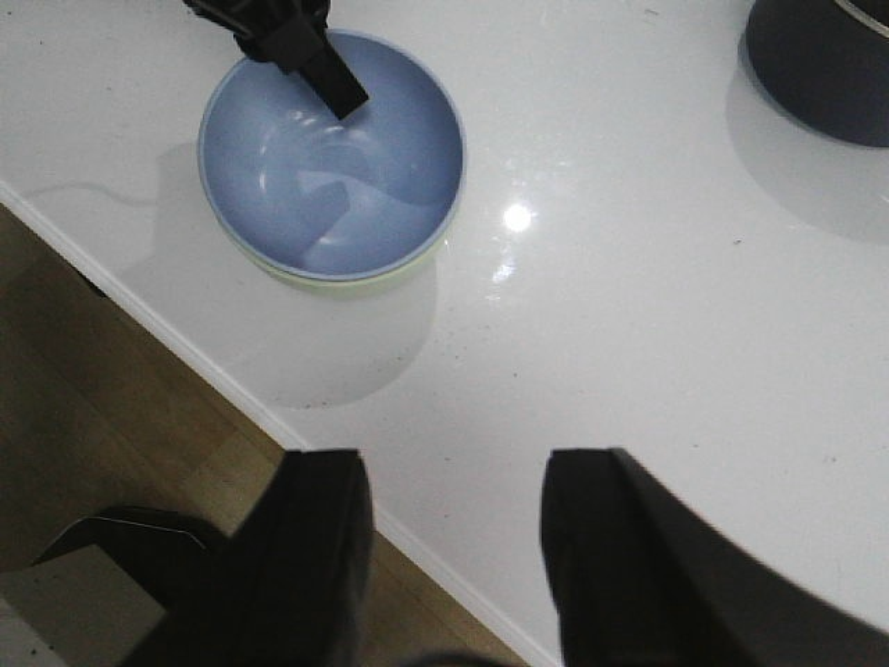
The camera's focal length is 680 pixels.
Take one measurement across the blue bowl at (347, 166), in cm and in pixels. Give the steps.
Physical span: about 13.2 cm
Opposite edges: (210, 199), (456, 120)
Span in pixels = sqrt((456 - 210)^2 + (199 - 120)^2) = 258 px
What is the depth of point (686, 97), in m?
0.471
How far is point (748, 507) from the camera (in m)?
0.363
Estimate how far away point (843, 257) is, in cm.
42.7
